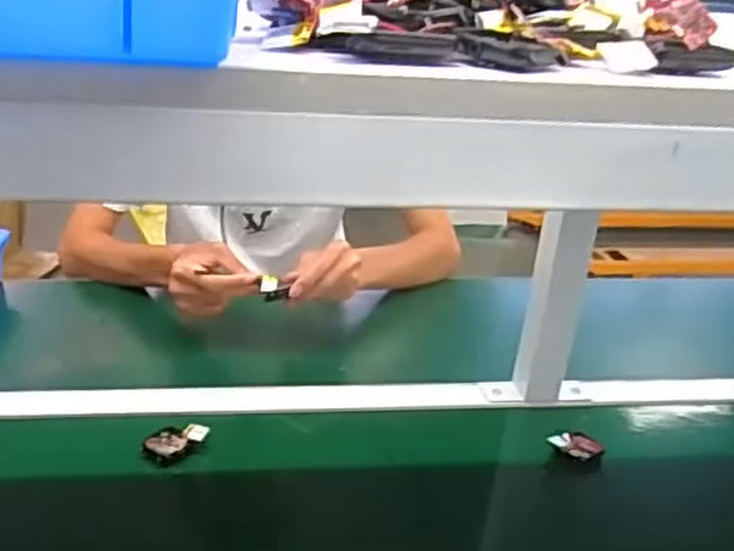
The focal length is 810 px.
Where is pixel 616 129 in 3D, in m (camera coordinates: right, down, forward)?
(0.106, -0.064, 0.365)

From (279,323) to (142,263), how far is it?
0.679ft

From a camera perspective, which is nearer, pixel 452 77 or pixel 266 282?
pixel 452 77

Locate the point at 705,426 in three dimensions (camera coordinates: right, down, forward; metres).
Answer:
(0.334, 0.151, 0.858)

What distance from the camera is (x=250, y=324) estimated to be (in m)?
1.058

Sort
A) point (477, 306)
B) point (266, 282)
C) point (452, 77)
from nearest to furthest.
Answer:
point (452, 77) → point (266, 282) → point (477, 306)

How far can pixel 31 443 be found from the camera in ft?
2.388

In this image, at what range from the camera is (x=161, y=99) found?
338 millimetres

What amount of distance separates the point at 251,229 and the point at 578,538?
0.603 m

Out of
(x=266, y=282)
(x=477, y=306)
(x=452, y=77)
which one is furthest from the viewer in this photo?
(x=477, y=306)

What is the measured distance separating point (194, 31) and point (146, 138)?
2.97 inches

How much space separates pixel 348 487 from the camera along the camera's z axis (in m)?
1.093

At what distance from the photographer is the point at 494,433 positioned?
92.6 centimetres

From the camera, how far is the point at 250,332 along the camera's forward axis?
1057 mm

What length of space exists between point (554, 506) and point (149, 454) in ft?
1.388

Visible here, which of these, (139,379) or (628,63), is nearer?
(628,63)

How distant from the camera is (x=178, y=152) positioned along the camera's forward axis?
35.1cm

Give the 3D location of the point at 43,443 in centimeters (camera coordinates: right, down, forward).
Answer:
(-30.4, 15.7, 72.9)

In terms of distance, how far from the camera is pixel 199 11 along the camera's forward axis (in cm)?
28.2

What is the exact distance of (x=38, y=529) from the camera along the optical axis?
761 mm

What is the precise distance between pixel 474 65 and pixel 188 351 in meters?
0.686

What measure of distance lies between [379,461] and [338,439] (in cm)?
5.5
